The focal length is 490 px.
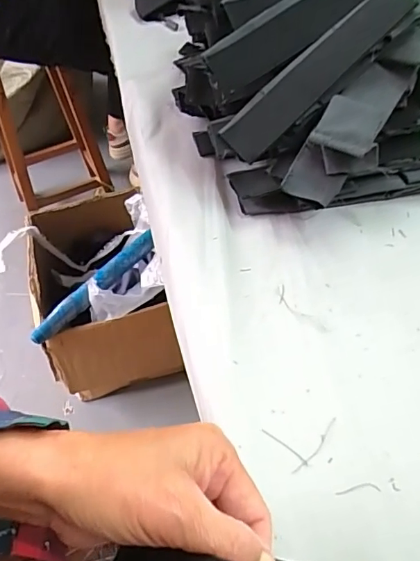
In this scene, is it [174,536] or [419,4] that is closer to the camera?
[174,536]

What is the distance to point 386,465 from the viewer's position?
0.994ft

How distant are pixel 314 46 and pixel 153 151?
0.189 metres

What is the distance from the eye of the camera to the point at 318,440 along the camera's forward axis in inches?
12.42

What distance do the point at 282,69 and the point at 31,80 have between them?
139.6 centimetres

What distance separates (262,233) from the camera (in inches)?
17.44

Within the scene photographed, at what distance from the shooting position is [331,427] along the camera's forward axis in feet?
1.053

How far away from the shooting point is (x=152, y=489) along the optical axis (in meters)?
0.194

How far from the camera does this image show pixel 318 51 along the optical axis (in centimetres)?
45.4

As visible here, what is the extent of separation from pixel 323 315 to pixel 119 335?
0.671 m

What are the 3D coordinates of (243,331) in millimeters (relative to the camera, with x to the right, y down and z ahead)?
(25, 39, 369)

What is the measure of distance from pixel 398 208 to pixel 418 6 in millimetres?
163

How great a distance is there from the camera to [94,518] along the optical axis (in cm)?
19.3

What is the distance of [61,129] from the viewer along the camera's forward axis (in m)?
1.714

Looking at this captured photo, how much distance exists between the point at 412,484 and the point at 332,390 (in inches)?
2.90

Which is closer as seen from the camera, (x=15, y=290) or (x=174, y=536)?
(x=174, y=536)

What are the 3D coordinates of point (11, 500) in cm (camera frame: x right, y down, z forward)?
(-8.8, 9.8, 21.0)

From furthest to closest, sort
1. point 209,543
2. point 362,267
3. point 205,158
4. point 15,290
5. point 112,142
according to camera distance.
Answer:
point 112,142, point 15,290, point 205,158, point 362,267, point 209,543

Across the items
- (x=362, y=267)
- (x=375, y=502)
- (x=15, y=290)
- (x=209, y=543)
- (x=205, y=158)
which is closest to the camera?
(x=209, y=543)

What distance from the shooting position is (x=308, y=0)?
0.464m

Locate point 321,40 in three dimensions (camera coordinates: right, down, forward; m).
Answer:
(0.098, -0.211, 0.455)

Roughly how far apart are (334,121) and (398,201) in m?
0.098

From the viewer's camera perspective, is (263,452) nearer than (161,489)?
No
